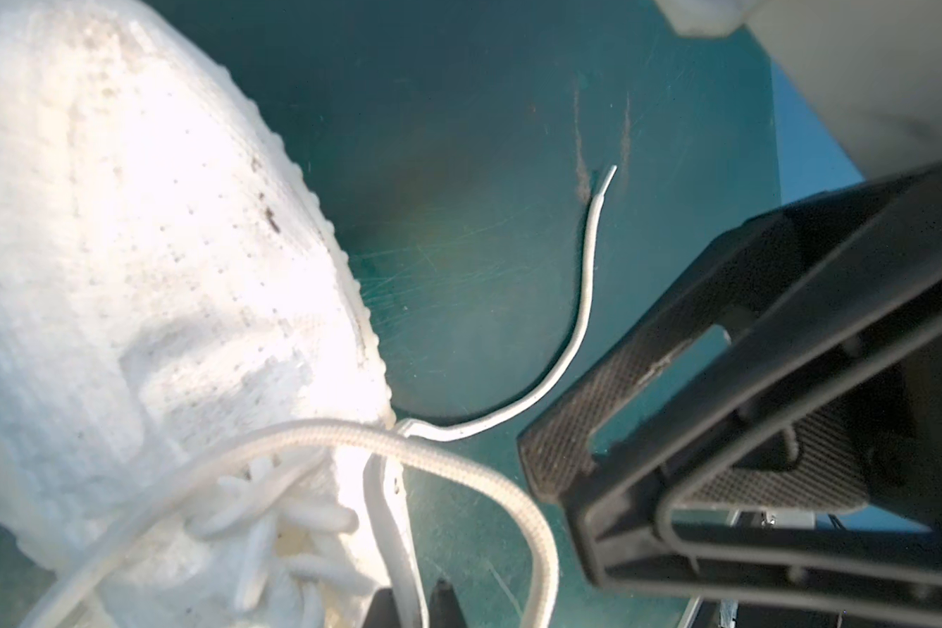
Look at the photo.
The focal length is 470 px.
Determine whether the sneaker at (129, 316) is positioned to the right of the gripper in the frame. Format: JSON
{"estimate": false}
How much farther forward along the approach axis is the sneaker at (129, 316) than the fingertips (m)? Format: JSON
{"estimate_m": 0.019}
